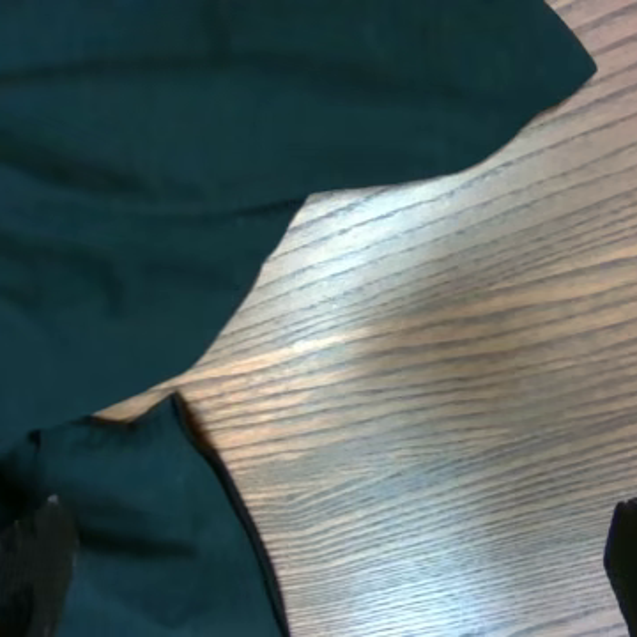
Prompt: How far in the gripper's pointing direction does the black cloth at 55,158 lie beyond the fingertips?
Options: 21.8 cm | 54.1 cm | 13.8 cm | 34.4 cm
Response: 21.8 cm

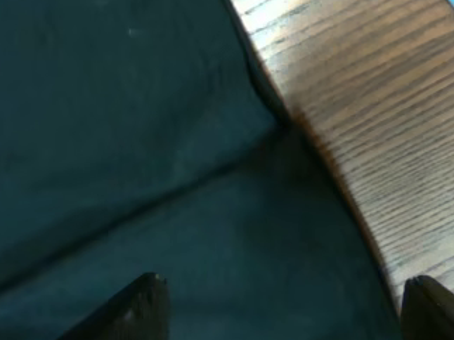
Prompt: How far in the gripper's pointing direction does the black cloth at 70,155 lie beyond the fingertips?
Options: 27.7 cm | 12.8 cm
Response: 12.8 cm

